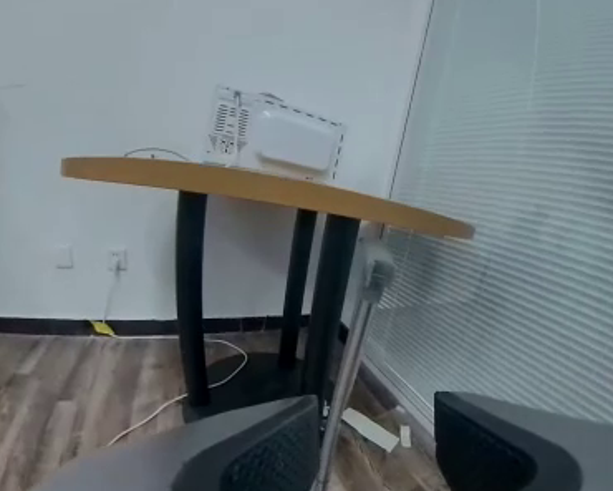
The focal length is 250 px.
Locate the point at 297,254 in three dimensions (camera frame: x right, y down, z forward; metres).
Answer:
(-0.035, 0.033, 0.950)

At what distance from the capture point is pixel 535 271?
448 millimetres

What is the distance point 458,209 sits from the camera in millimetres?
707

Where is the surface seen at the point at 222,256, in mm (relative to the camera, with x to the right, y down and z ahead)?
(-385, 45, 1184)

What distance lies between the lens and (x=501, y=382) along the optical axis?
492 millimetres

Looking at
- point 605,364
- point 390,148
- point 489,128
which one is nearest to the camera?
point 605,364

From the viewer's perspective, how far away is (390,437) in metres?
0.679

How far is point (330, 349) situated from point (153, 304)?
945 mm

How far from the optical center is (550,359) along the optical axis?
0.374m

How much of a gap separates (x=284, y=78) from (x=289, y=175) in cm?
49.7

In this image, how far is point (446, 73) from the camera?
77.8 centimetres

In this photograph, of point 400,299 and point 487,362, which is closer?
point 487,362

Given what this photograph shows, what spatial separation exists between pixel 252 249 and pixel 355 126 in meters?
0.717

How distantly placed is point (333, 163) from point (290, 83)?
1.449 feet

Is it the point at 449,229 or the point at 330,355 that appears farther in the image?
the point at 330,355

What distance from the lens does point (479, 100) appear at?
2.097 ft

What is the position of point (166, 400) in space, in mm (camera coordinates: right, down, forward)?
(-523, 513, 779)

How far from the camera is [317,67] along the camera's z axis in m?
0.983

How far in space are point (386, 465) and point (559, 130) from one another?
109.1 centimetres

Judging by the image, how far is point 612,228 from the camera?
280mm

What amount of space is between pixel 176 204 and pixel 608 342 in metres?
1.481

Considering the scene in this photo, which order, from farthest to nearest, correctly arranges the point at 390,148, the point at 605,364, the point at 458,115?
the point at 390,148
the point at 458,115
the point at 605,364

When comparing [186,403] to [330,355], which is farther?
[186,403]
